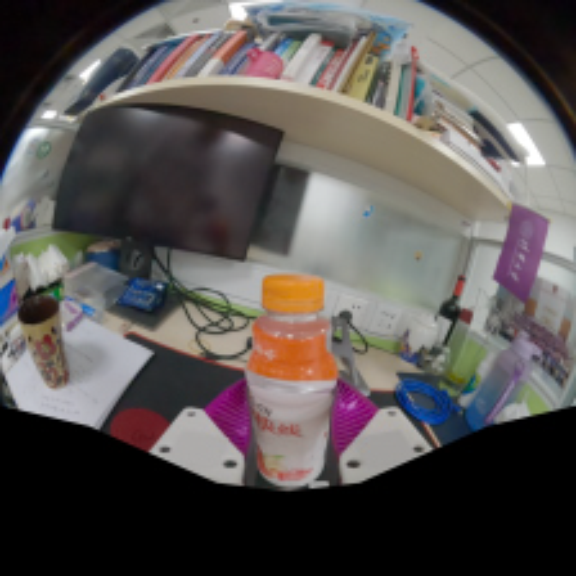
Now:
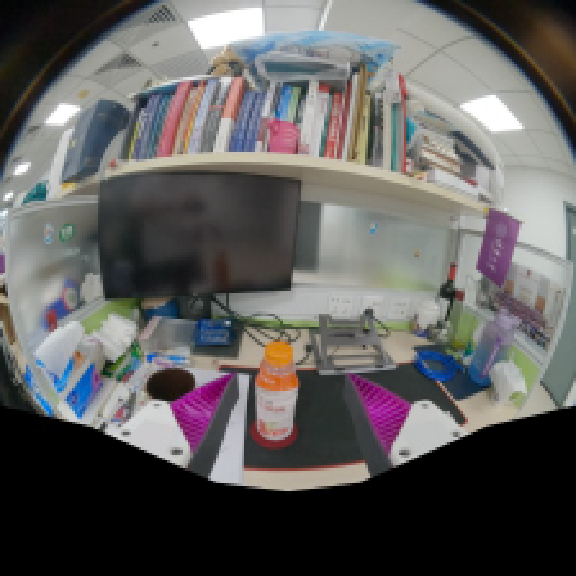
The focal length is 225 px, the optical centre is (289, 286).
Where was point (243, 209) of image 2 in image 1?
[206, 149]
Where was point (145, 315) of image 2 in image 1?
[85, 258]
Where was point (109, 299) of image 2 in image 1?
[56, 230]
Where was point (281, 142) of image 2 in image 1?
[260, 69]
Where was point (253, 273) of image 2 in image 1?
[200, 228]
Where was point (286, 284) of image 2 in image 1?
[241, 255]
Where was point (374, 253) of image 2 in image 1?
[364, 241]
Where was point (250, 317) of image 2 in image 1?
[193, 290]
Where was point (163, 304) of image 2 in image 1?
[105, 251]
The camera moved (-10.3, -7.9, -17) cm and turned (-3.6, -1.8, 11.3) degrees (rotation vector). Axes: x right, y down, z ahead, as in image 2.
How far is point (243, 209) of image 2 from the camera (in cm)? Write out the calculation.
Same point in image 1: (206, 149)
Lens distortion: too large to triangulate
Estimated depth ≈ 54.5 cm
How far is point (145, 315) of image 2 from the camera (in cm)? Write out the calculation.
Same point in image 1: (85, 258)
Lens distortion: too large to triangulate
Estimated depth ≈ 60.8 cm
